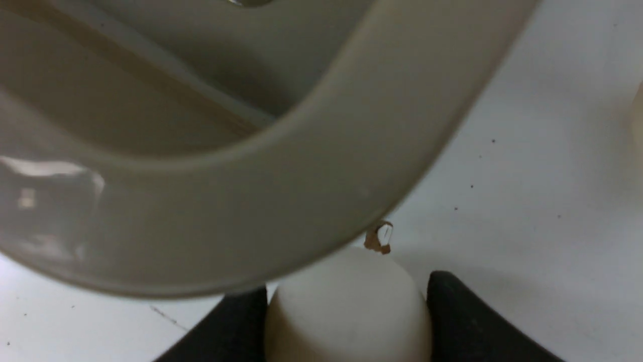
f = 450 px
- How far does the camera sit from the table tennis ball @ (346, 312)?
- 9.4cm
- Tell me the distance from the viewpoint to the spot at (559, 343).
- 12.8cm
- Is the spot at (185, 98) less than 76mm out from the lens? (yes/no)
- No
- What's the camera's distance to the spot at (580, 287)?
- 13.0cm
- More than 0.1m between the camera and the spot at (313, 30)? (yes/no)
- Yes
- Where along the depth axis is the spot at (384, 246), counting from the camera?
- 13.4cm
